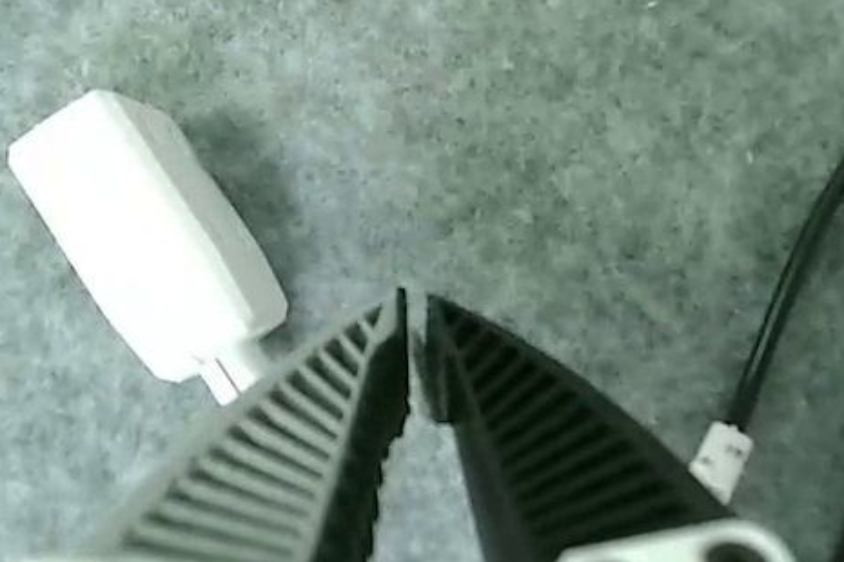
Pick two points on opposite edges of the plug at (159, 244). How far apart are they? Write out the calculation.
Actual span ≈ 2.9 cm
Edges: (89, 292), (227, 199)
Apparent span = √((227 - 89)² + (292 - 199)²) = 166 px
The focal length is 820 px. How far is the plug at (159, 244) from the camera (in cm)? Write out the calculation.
Distance from the camera = focal length · actual span / apparent span = 820 · 2.9 / 166 = 14.3 cm
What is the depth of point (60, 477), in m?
0.164
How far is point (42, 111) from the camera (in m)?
0.169
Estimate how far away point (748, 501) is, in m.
0.146
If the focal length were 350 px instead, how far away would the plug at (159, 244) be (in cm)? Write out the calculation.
Distance from the camera = focal length · actual span / apparent span = 350 · 2.9 / 166 = 6.1 cm
